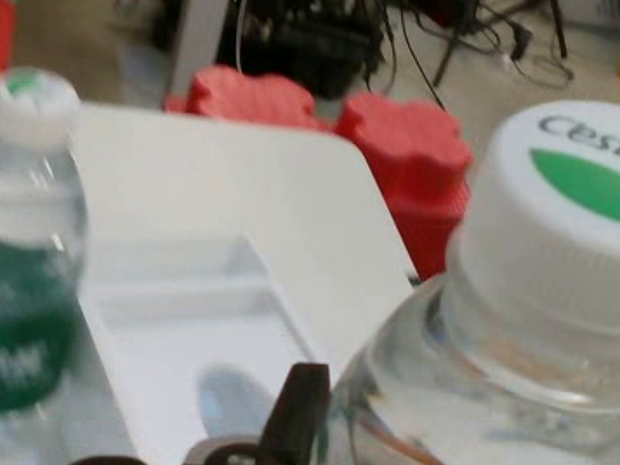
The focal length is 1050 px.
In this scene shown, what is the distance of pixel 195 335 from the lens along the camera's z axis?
47.9cm

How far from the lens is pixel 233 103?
3.072 ft

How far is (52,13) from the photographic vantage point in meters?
2.10

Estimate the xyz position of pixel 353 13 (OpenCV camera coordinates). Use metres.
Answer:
(0.085, -0.434, 2.076)

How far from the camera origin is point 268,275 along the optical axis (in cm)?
52.6

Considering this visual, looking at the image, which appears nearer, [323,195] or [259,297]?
[259,297]

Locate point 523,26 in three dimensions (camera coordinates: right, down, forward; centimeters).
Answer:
(51.9, -50.3, 259.9)

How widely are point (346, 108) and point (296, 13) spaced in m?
1.07

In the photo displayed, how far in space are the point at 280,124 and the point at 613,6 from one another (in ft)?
6.88

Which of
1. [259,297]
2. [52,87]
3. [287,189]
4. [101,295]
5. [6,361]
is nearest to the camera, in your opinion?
[52,87]

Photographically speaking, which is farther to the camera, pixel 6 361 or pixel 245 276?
pixel 245 276

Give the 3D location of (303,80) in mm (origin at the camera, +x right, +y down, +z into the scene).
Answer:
(-14, -298, 2055)

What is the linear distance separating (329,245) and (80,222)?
297 millimetres

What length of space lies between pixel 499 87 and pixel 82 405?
6.612ft

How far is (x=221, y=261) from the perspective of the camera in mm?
553

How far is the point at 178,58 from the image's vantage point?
1.35 m

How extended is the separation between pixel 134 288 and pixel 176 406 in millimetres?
71

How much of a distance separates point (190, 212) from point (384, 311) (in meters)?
0.15

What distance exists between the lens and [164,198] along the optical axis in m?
0.70

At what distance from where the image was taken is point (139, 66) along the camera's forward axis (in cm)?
200.7

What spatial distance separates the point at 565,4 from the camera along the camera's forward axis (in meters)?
2.78

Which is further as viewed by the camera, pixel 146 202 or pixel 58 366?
pixel 146 202

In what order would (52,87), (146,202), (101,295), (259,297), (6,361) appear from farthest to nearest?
(146,202)
(259,297)
(101,295)
(6,361)
(52,87)
